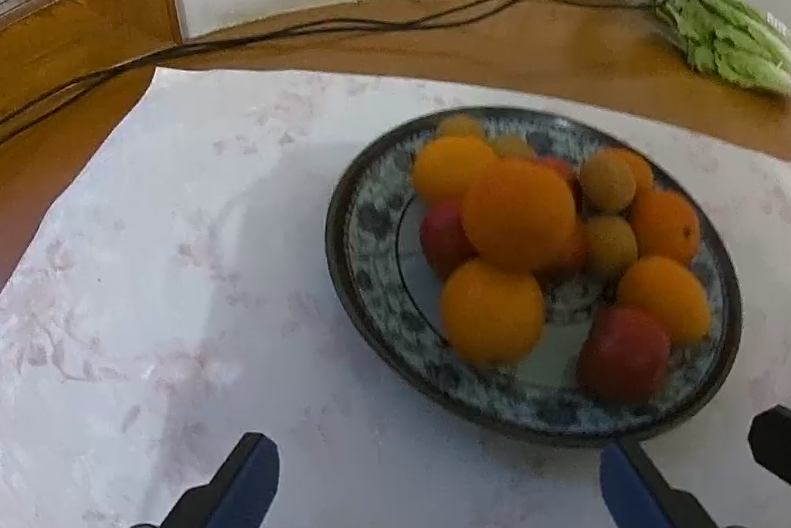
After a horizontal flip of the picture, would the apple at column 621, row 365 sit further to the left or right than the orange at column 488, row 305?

left

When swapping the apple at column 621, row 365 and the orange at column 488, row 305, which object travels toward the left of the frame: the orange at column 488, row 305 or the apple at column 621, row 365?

the apple

